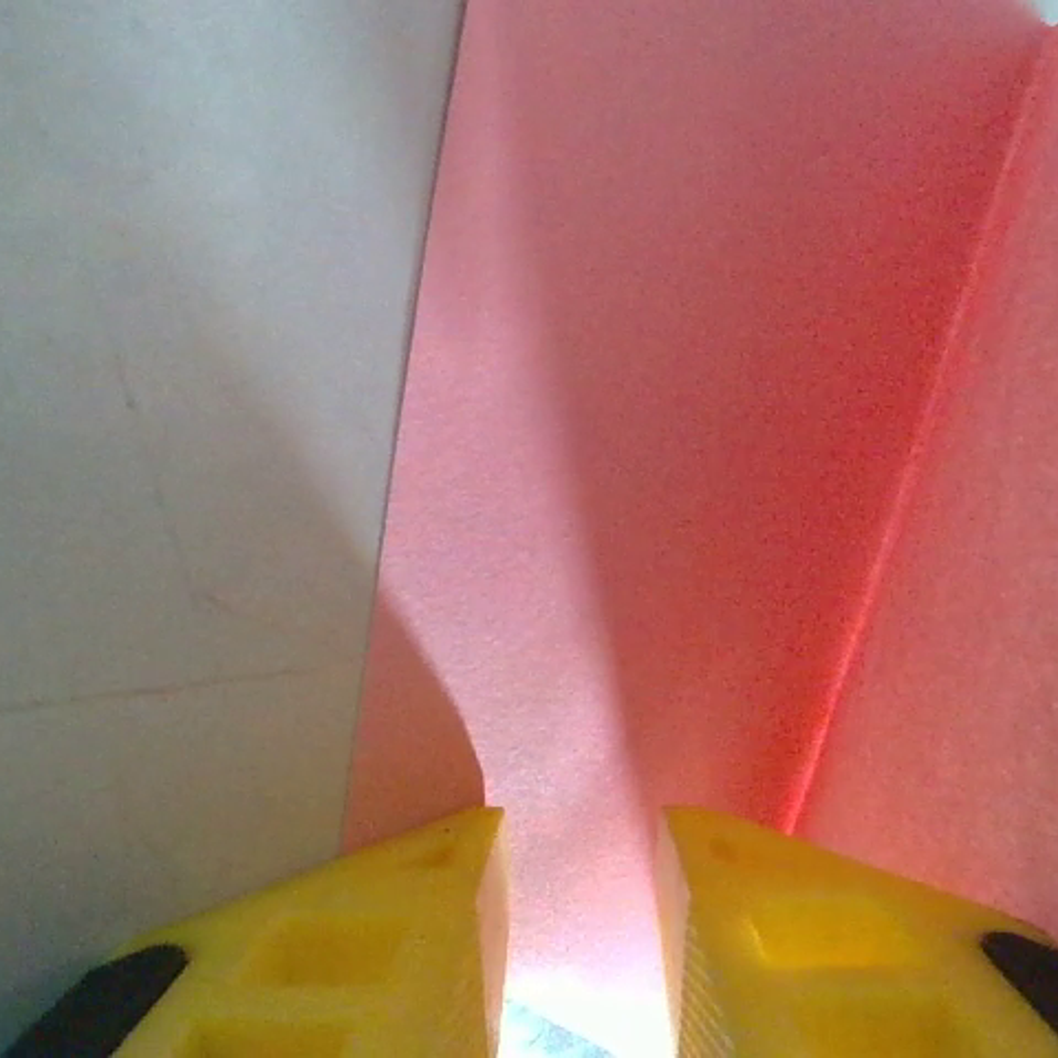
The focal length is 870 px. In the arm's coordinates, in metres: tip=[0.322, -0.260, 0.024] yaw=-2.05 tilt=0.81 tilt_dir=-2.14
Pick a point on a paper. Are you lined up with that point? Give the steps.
Paper: pixel (695, 441)
Where the gripper would land, going straight down: (542, 822)
Gap right in the image ~ 0.028 m
Gap up in the image ~ 0.037 m
Image right, in the arm's axes = (cos(yaw), sin(yaw)) = (cos(-2.05), sin(-2.05)) = (-0.461, -0.887)
Image up, in the arm's axes = (-sin(yaw), cos(yaw)) = (0.887, -0.461)
Move = gap right * image right + gap up * image up = 0.028 * (-0.461, -0.887) + 0.037 * (0.887, -0.461) = (0.020, -0.042) m
New position = tip + move = (0.322, -0.260) + (0.020, -0.042) = (0.342, -0.302) m
Distance to move = sqrt(0.020**2 + (-0.042)**2) = 0.047 m
Lined up (within 0.02 m)? 0.047 >= 0.02, so no
